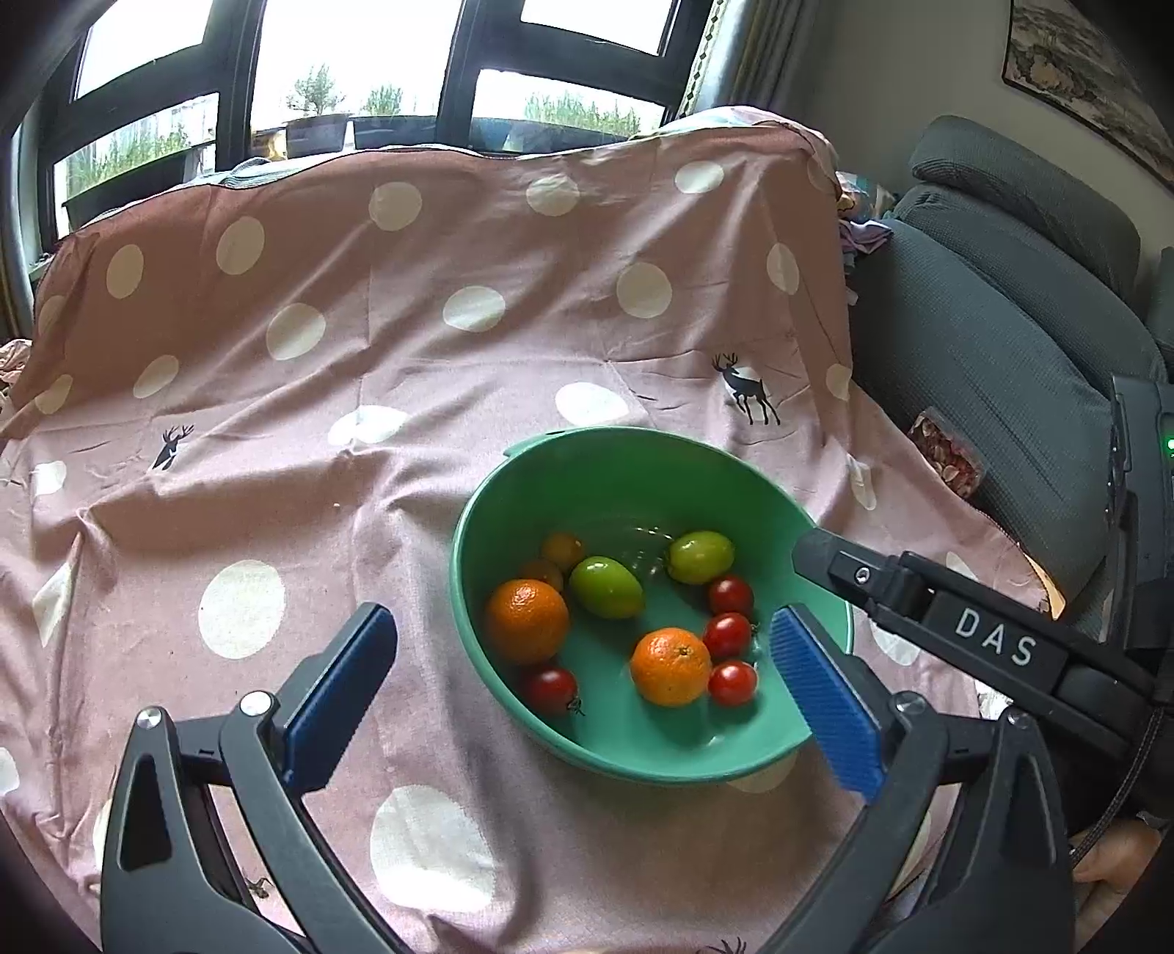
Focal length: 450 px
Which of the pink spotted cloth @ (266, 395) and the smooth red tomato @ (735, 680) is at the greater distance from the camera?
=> the pink spotted cloth
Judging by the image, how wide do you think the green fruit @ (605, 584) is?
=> 0.044 m
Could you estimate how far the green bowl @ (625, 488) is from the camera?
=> 0.290 m
